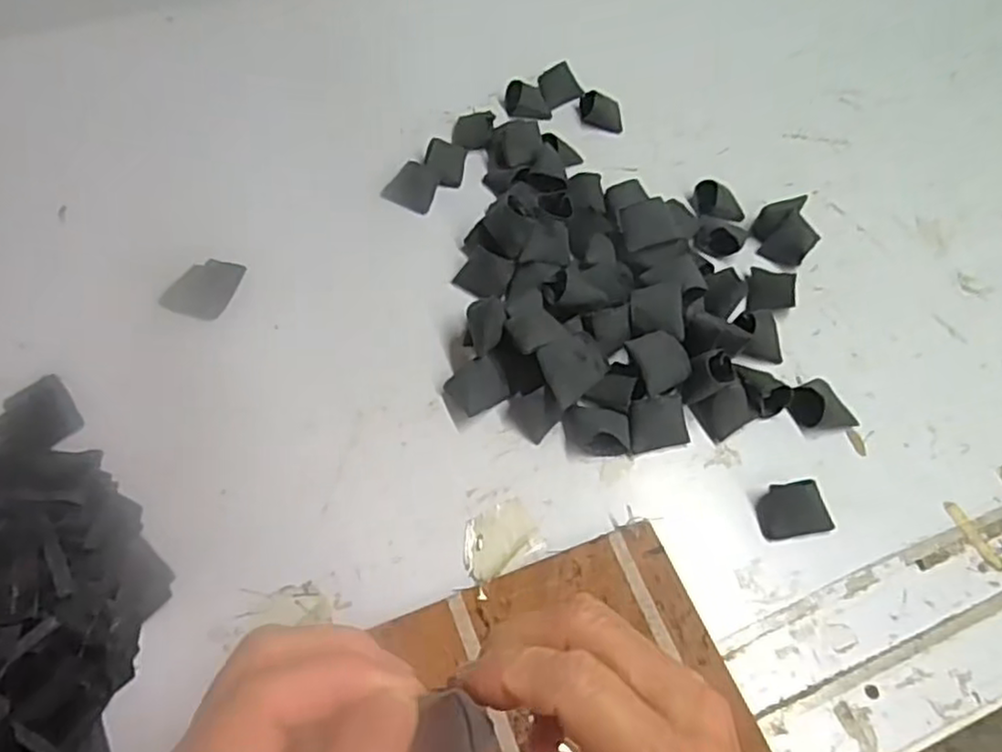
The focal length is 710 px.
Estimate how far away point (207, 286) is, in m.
0.553
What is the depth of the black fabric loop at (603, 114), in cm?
67.2
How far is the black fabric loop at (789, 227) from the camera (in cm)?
58.9
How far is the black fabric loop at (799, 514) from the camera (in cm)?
47.0
